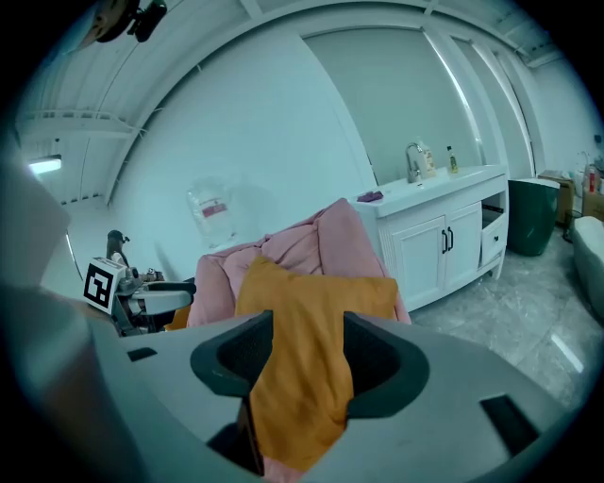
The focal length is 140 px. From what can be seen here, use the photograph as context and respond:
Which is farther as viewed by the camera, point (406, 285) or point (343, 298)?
point (406, 285)

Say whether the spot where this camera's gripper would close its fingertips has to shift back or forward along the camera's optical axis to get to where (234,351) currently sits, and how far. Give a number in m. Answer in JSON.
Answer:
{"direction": "back", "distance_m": 0.046}

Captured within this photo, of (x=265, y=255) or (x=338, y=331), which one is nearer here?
(x=338, y=331)

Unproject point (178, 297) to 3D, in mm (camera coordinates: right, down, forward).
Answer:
(-193, 86, 169)

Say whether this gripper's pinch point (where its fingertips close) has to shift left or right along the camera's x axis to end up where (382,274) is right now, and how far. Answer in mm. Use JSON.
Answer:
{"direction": "right", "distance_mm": 162}

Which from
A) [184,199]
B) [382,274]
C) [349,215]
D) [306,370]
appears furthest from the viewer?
[184,199]

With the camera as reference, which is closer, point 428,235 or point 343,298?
point 343,298

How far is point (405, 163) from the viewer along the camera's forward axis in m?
0.886

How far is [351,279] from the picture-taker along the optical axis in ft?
0.865

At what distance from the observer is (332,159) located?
35.37 inches

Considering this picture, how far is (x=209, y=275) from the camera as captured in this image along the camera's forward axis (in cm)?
48.1

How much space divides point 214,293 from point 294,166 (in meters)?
0.920

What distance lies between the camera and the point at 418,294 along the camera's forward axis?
62.5 cm

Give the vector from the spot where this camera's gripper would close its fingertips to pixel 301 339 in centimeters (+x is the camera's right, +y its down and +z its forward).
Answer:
(0.2, 11.0, 10.4)

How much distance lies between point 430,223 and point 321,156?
78.5cm

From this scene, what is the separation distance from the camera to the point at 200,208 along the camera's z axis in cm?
80.6

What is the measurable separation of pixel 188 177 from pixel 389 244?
5.563 feet

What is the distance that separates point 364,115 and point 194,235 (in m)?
1.889

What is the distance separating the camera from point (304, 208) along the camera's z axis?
1032mm

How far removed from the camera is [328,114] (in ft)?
2.618

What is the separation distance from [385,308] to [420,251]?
1.717ft

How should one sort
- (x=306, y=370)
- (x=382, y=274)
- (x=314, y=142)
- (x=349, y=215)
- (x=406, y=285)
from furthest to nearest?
(x=314, y=142), (x=406, y=285), (x=349, y=215), (x=382, y=274), (x=306, y=370)

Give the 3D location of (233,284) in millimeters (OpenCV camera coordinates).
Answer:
(-259, 156, 479)

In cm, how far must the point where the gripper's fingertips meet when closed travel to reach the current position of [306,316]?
14.1

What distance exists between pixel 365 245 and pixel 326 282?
0.405ft

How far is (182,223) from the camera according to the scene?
1.256 metres

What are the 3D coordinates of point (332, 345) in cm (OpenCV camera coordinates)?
(4.5, 16.3, 19.3)
